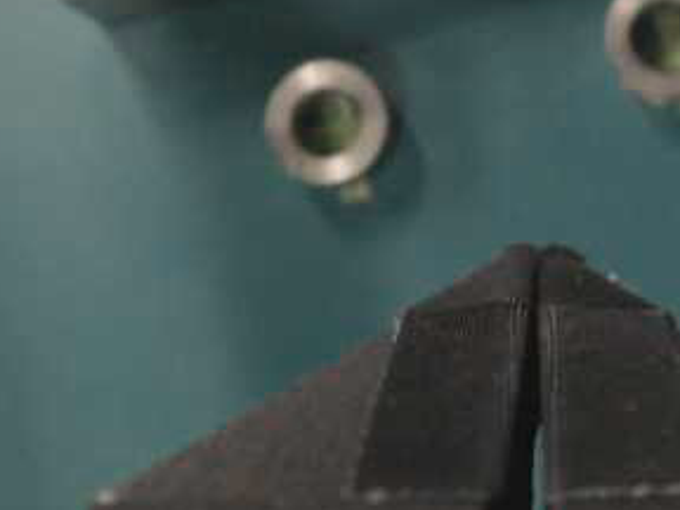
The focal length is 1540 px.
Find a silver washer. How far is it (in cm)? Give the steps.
Pixel: (322, 76)
Edges: (292, 71), (362, 175)
Apparent size = √((362 − 292)² + (175 − 71)²) = 125 px
Physical size ≈ 2.5 cm
Distance = focal length × physical size / apparent size = 1540 × 2.5 / 125 = 30.8 cm
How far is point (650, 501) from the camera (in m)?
0.090
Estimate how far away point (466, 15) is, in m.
0.321
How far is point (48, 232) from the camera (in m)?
0.325
